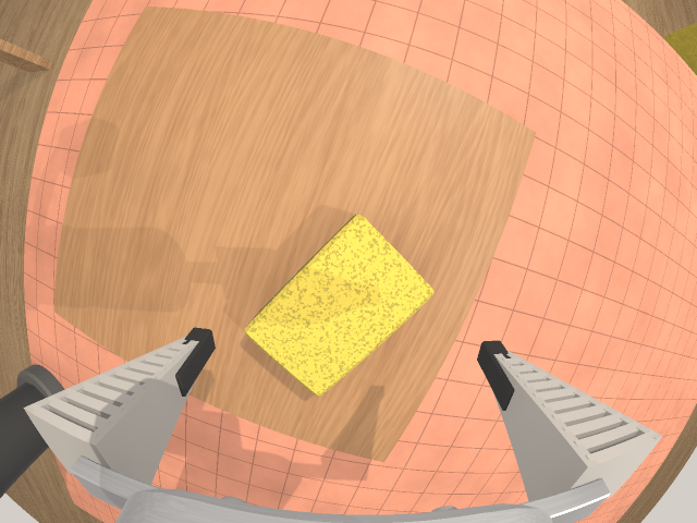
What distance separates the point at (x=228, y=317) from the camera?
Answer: It's 19cm away.
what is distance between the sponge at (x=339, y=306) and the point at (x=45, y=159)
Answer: The distance is about 28cm.
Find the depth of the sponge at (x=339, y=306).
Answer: Somewhere near 16cm.
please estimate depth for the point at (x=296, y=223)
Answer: Roughly 18cm from the viewpoint.
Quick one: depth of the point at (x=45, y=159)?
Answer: Depth: 17cm.
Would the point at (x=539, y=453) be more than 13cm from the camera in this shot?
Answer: No.
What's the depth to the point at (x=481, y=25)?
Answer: Approximately 16cm.
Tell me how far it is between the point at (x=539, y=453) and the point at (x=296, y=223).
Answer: About 16cm.
